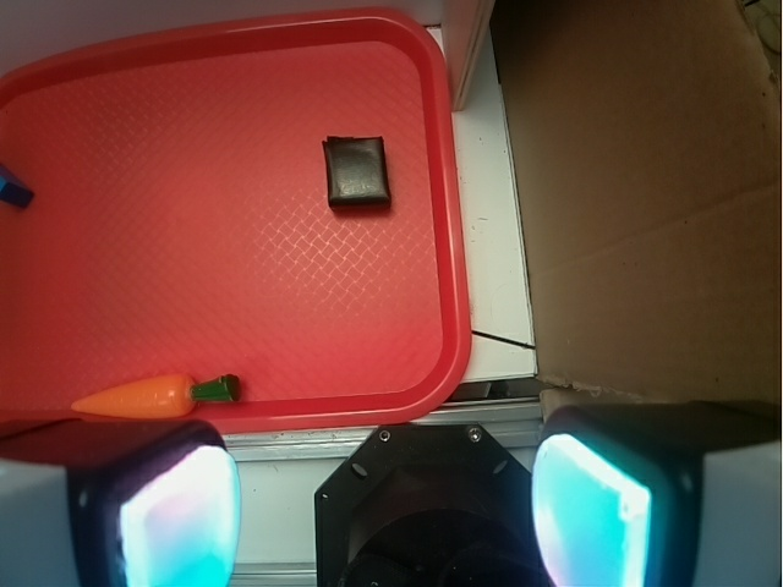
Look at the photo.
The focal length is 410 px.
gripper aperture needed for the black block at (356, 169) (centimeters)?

4

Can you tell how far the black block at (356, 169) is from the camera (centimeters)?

30

